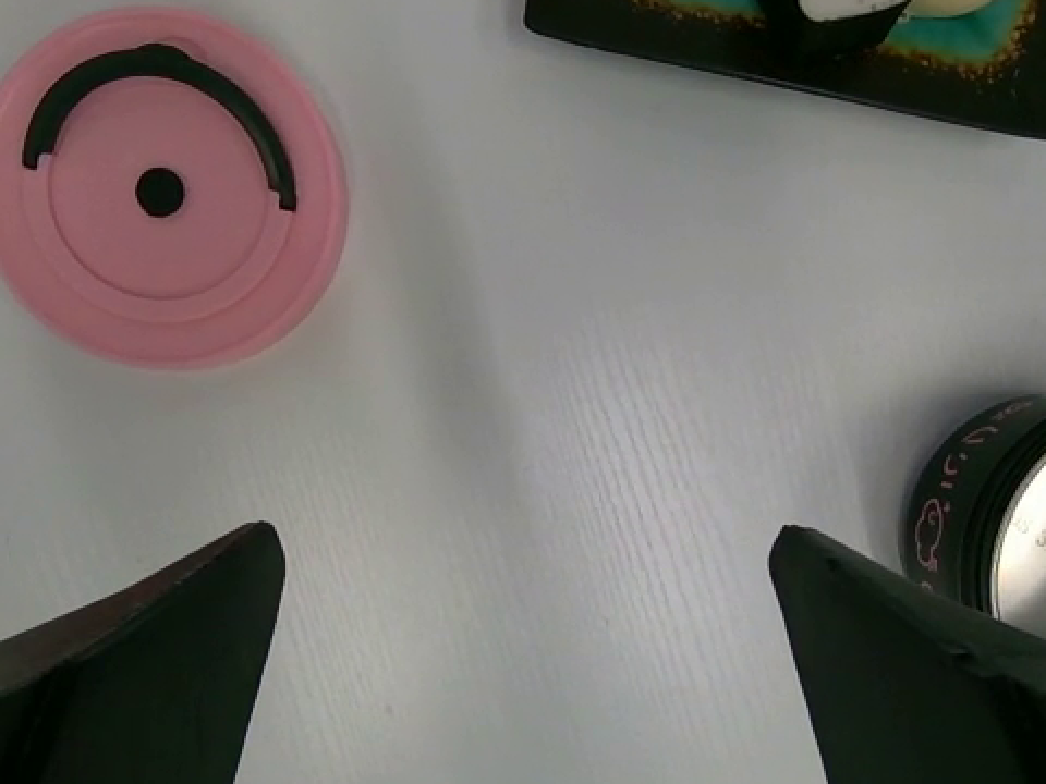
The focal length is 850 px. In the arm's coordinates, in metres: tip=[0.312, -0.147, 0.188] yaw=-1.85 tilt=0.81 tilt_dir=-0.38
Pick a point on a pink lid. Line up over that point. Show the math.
Pink lid: at (160, 190)
Spot straight below the gripper: (488, 456)
Gap right in the image ≈ -0.115 m
Gap up in the image ≈ 0.093 m
Image right, in the arm's axes = (cos(yaw), sin(yaw)) = (cos(-1.85), sin(-1.85)) = (-0.276, -0.961)
Image up, in the arm's axes = (-sin(yaw), cos(yaw)) = (0.961, -0.276)
Move = gap right × image right + gap up × image up = -0.115 × (-0.276, -0.961) + 0.093 × (0.961, -0.276) = (0.121, 0.085) m
New position = tip + move = (0.312, -0.147) + (0.121, 0.085) = (0.433, -0.062) m
Length of the move = √(0.121² + 0.085²) = 0.148 m
Lined up already (within 0.02 m)? 0.148 ≥ 0.02, so no
